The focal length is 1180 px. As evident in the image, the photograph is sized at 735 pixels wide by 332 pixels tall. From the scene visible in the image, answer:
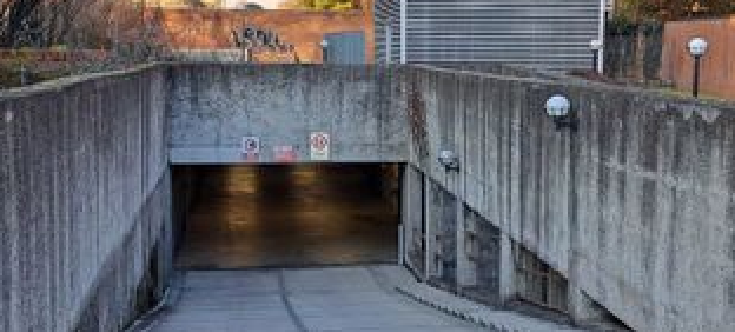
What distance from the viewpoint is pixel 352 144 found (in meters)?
30.3

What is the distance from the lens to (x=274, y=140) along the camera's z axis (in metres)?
30.3

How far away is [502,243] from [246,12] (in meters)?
39.5

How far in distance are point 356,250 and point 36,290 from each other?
2121 centimetres

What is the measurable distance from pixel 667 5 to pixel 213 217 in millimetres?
16354

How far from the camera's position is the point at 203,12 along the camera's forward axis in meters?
58.2

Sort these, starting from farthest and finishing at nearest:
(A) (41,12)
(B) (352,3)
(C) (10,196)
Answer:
1. (B) (352,3)
2. (A) (41,12)
3. (C) (10,196)

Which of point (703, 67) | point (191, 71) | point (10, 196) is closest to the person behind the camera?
point (10, 196)

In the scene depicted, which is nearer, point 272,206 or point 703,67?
point 703,67

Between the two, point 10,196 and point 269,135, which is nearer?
point 10,196

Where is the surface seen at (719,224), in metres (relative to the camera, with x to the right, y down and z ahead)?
(3.24, 0.54, 10.81)

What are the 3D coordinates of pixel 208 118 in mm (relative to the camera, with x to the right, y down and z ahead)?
(-4015, -1190, 29754)

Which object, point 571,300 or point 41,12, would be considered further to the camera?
point 41,12

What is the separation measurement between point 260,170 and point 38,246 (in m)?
38.1

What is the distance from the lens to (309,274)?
27.9m

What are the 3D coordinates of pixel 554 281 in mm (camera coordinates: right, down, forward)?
(2865, 1766, 17978)

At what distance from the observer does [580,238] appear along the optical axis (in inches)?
613

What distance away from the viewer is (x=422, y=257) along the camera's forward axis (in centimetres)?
2735

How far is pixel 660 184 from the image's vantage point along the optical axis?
12.4 meters

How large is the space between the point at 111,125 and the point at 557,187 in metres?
6.31

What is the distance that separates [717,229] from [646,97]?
241 cm

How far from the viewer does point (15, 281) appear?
950 centimetres

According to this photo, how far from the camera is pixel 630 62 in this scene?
31775mm
